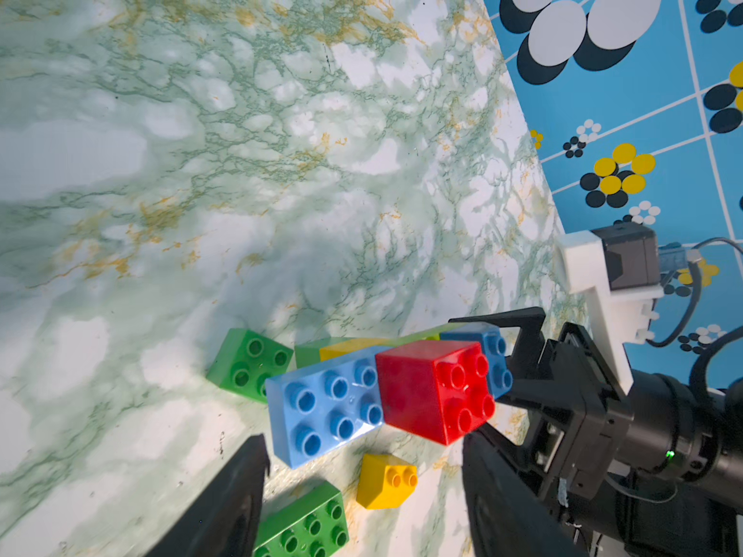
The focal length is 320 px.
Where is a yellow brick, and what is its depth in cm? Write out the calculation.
Position in the image: (386, 474)
Edges: (360, 478), (415, 488)
Span in pixels = sqrt((415 - 360)**2 + (488 - 478)**2) = 56 px
Real span ~ 4.1 cm
Distance from the camera = focal length * real span / span in pixels = 320 * 4.1 / 56 = 23.4 cm
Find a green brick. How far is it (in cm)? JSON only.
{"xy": [252, 358], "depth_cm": 17.8}
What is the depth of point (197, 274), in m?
0.20
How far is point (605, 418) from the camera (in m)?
0.17
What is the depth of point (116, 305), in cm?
17.7
